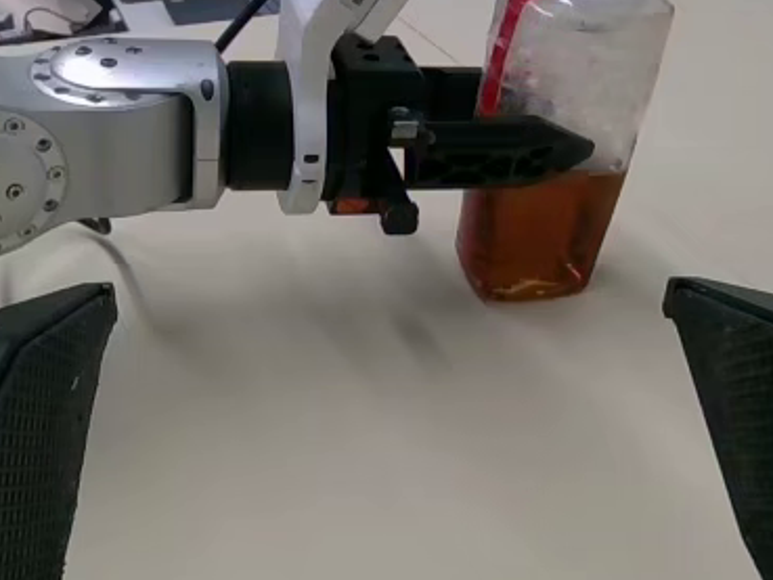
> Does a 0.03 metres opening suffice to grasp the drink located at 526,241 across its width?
Nope
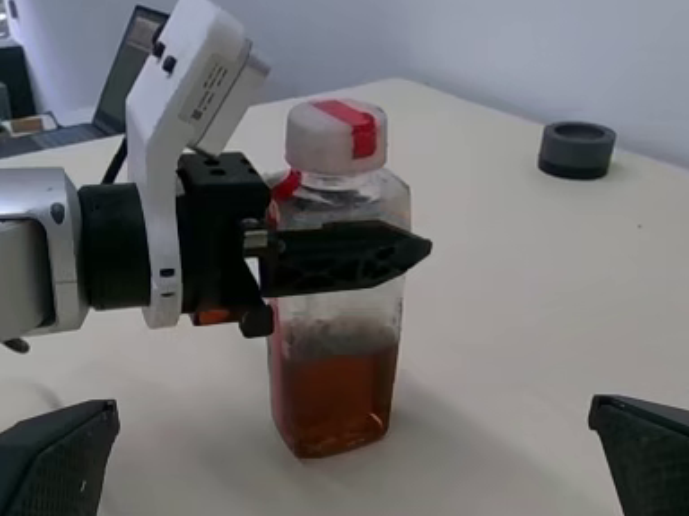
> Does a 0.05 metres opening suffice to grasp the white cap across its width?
Yep
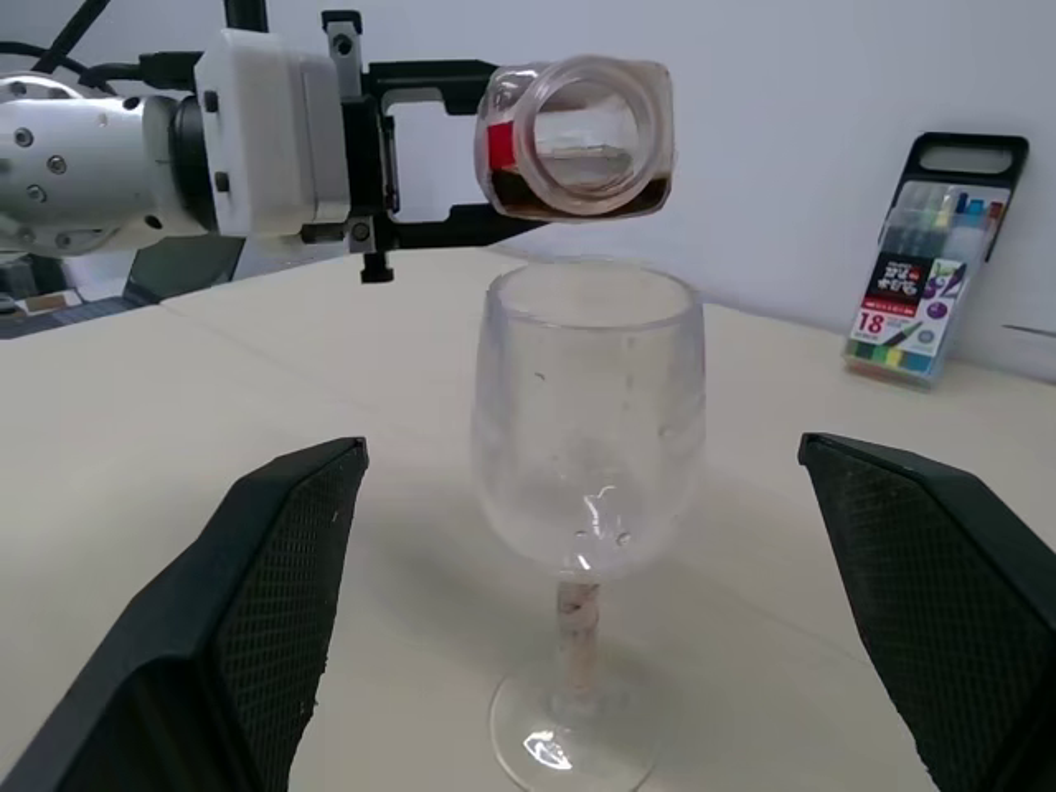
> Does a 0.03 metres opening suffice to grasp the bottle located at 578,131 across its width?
Nope
